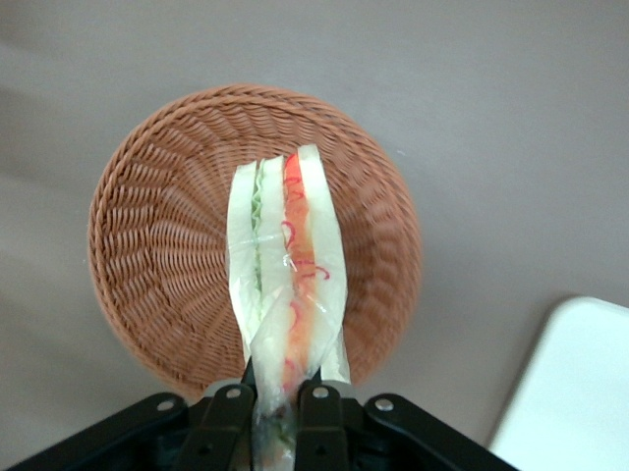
### Camera-to-round reddish-brown woven basket seen at [148, 236] range? Reply in plain English.
Approximately 37.4 cm.

### Camera-to-spot at [364, 124] range? Reply in plain English.
Approximately 35.3 cm.

### Camera-to-spot at [447, 415] range? Reply in plain English.
Approximately 40.2 cm.

